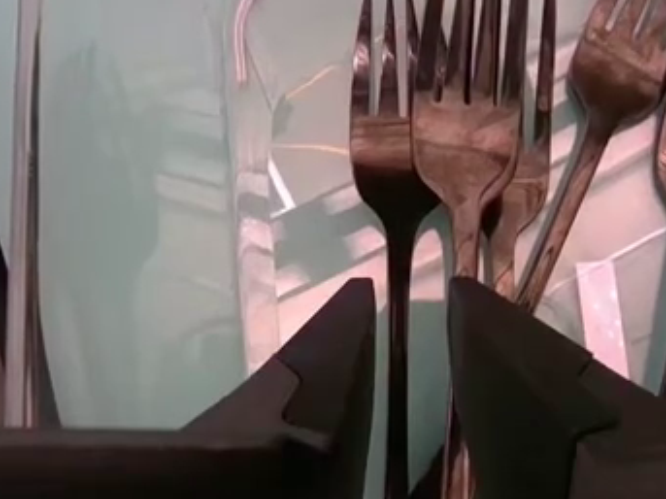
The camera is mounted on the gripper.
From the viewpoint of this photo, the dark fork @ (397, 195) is 15.1 cm away.
